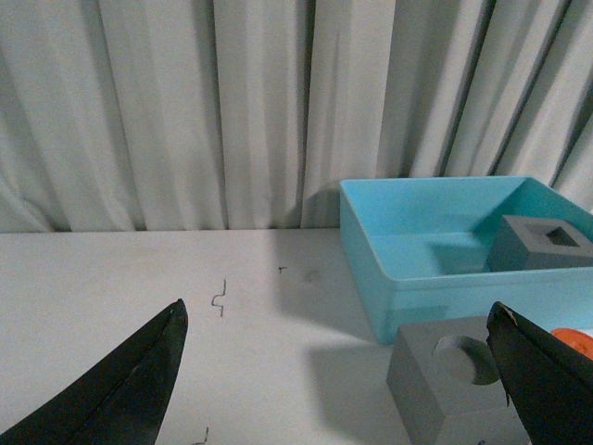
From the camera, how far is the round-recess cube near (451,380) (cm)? 28 centimeters
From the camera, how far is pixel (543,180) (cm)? 61 centimeters
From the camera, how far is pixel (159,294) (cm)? 49 centimeters
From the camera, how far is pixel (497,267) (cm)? 51 centimeters
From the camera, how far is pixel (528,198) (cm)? 59 centimeters
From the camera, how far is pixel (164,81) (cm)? 48 centimeters
